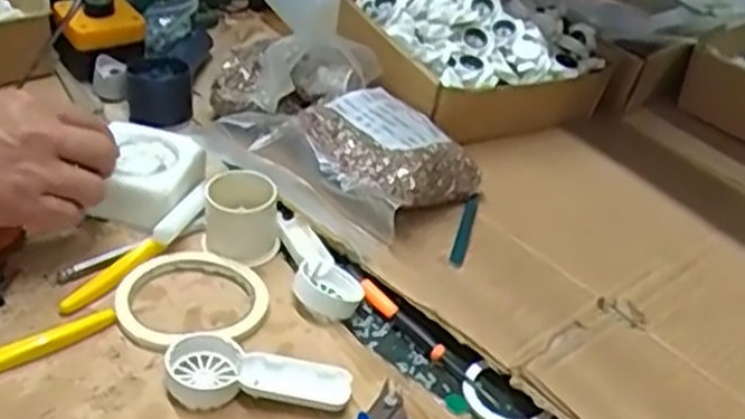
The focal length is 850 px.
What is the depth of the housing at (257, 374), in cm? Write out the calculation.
Edges: (165, 370), (351, 373)
Physical span ≈ 11.4 cm
Apparent span = √((351 - 165)² + (373 - 370)²) = 186 px
Depth = focal length × physical span / apparent span = 850 × 11.4 / 186 = 52.1 cm
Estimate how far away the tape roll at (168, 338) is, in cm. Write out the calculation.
Edges: (114, 310), (266, 286)
Physical span ≈ 10.5 cm
Apparent span = √((266 - 114)² + (310 - 286)²) = 154 px
Depth = focal length × physical span / apparent span = 850 × 10.5 / 154 = 58.0 cm
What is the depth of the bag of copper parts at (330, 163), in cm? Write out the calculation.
Edges: (202, 131), (480, 182)
Physical span ≈ 22.7 cm
Apparent span = √((480 - 202)² + (182 - 131)²) = 283 px
Depth = focal length × physical span / apparent span = 850 × 22.7 / 283 = 68.2 cm
